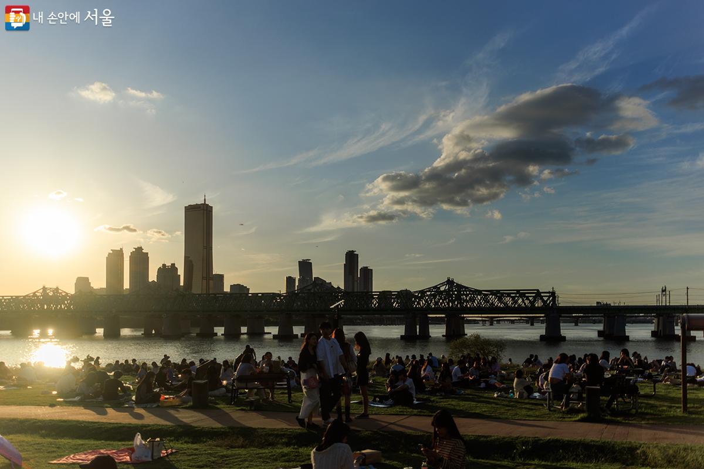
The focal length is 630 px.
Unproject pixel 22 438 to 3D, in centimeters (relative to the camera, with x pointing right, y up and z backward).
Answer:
(-753, -466, -1438)

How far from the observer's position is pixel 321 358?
1348cm

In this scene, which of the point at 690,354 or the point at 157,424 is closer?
the point at 157,424

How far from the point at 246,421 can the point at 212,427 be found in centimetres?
91

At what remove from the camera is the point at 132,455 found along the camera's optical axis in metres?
11.8

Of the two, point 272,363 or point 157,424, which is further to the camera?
point 272,363

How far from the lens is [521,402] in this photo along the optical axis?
18.6 metres

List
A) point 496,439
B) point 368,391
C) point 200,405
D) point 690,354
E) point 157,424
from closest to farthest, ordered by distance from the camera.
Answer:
1. point 496,439
2. point 157,424
3. point 200,405
4. point 368,391
5. point 690,354

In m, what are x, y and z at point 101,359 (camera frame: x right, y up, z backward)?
(-28.46, -14.15, -71.38)

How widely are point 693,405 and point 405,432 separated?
9.29 meters

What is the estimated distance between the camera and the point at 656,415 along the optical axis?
51.9ft

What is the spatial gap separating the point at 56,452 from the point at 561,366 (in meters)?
12.9

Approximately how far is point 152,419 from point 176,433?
201cm

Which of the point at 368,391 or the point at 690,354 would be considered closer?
the point at 368,391

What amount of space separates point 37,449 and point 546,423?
1110 centimetres

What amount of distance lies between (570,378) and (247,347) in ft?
38.1

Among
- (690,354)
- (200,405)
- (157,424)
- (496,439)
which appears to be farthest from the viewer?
(690,354)

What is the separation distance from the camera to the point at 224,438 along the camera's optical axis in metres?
13.8

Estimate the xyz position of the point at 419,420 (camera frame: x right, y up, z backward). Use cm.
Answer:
(161, -446, -1505)

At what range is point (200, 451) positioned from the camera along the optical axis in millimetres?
12719

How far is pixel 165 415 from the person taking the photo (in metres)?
16.8

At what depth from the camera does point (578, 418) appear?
15.2 meters

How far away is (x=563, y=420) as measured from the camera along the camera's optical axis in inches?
591
